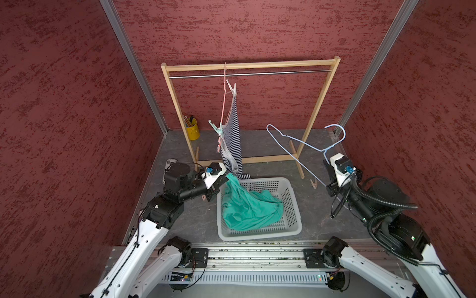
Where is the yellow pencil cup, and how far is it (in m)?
(193, 134), 1.123 m
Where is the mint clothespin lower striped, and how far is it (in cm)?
(219, 130), 60.7 cm
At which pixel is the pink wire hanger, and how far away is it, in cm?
(219, 144), 59.5 cm
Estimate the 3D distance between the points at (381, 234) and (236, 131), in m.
0.67
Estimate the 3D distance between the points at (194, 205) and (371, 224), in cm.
73.7
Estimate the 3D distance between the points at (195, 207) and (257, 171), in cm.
38.6
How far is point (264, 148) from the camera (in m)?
1.15
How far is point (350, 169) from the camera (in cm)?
43.0
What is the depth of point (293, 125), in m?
1.23
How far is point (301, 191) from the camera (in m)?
0.96
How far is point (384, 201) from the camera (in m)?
0.31
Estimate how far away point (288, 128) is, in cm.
125.4
